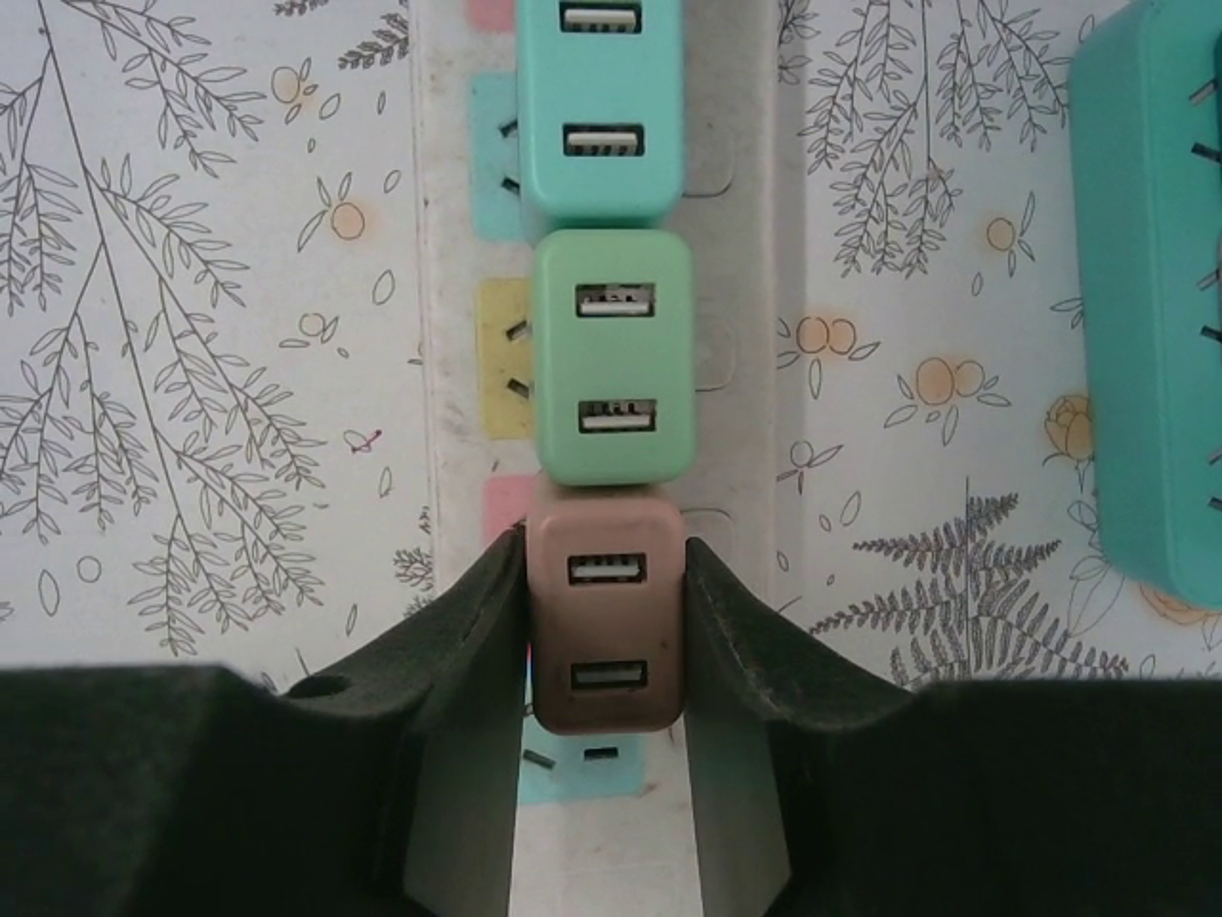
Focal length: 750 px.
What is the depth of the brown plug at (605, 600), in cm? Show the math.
Real size ≈ 4.0 cm
Edge pixels: (605, 491), (605, 732)
Size in the image = 732 − 491 = 241 px
Distance = focal length × real size / size in the image = 750 × 4.0 / 241 = 12.4 cm
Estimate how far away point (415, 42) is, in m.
0.15
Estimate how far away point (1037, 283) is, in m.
0.20
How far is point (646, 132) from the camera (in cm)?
11.5
